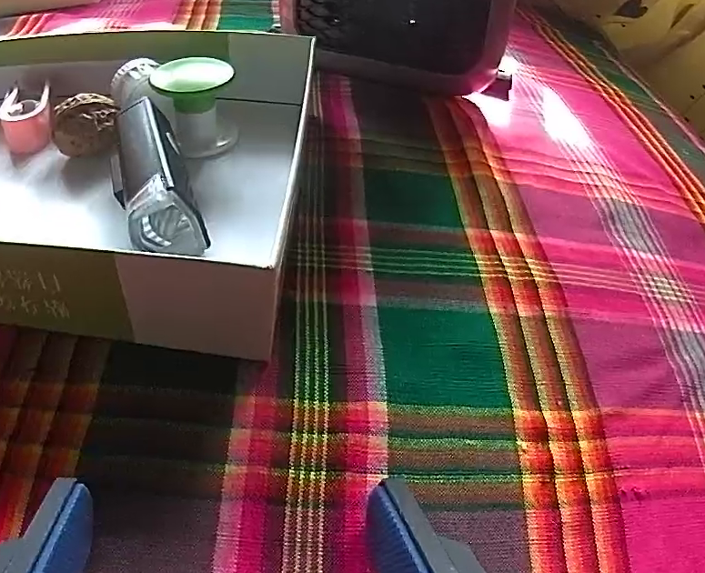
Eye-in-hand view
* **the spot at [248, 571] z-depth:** 4.3 inches
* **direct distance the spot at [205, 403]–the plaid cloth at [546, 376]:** 3.9 inches
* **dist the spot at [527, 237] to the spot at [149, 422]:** 5.9 inches
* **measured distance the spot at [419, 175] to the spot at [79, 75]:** 6.4 inches
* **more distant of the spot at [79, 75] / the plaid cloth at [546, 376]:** the spot at [79, 75]
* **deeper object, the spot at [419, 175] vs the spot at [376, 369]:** the spot at [419, 175]
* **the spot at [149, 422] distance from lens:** 5.1 inches
